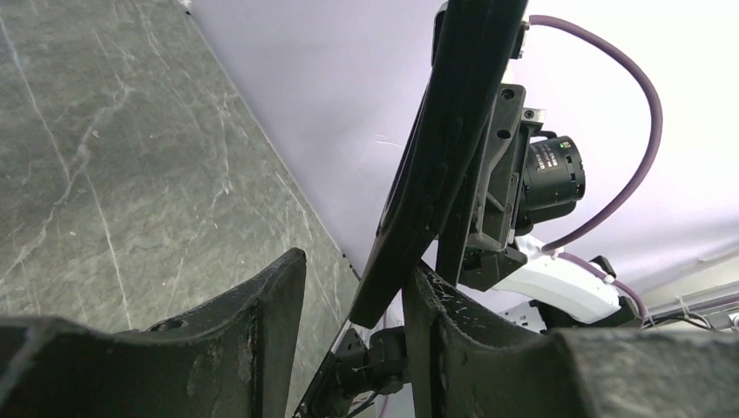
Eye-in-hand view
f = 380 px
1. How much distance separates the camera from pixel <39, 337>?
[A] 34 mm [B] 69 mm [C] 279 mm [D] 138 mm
A
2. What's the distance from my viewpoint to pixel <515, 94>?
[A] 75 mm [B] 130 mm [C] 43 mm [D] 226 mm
D
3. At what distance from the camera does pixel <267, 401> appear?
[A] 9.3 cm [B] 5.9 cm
A
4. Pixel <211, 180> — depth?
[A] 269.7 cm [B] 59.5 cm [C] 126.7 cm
B
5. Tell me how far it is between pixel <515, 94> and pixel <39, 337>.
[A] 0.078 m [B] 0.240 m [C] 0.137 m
B
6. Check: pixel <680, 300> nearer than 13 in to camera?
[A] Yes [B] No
B
